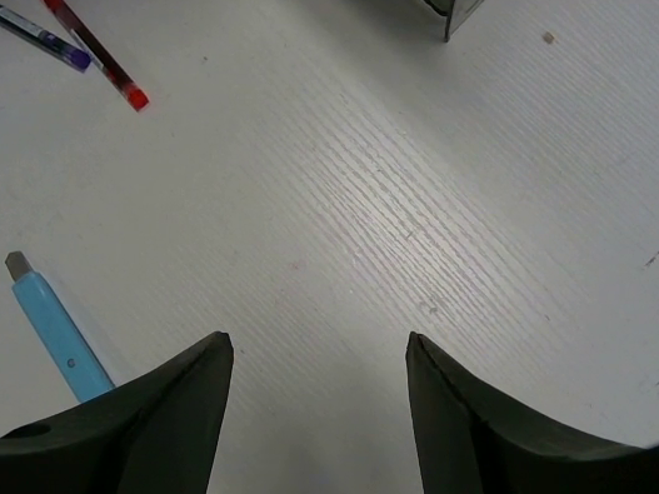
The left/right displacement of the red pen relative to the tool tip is 129 mm to the left.
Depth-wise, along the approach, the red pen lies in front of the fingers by 193 mm.
